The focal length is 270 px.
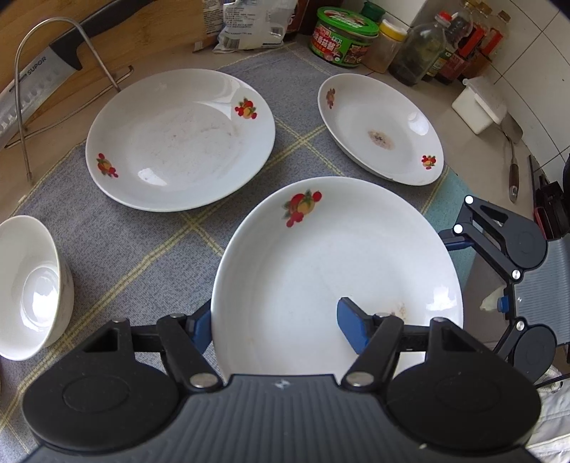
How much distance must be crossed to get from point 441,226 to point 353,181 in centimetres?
19.7

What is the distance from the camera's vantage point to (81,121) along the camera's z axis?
221mm

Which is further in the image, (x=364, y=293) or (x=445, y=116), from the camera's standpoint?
(x=445, y=116)

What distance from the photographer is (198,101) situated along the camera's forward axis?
0.26 metres

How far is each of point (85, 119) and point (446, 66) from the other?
0.69 metres

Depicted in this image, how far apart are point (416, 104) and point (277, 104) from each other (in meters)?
0.27

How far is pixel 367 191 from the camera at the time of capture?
0.562 feet

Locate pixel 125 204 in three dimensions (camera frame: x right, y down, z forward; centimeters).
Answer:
(-11.9, -2.6, 17.5)

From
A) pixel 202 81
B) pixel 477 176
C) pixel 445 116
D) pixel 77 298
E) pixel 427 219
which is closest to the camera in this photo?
pixel 77 298

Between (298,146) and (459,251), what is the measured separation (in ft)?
0.79

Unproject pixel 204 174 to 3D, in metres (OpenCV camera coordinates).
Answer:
(-0.071, -0.059, 0.231)

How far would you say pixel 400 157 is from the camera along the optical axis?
30.3 cm

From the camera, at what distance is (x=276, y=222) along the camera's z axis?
157 mm

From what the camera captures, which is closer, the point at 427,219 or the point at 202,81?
the point at 202,81

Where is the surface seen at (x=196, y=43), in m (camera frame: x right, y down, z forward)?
(-0.121, -0.275, 0.285)

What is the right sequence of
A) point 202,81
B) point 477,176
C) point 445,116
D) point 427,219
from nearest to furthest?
point 202,81, point 427,219, point 477,176, point 445,116

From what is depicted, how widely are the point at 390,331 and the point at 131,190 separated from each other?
213 millimetres

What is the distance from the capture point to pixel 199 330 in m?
0.11

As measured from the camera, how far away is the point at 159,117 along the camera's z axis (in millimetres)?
240

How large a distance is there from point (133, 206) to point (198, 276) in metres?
0.08

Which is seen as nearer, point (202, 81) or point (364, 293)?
point (364, 293)

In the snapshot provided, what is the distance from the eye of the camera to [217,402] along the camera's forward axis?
2.03 inches

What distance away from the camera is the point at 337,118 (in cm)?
30.4
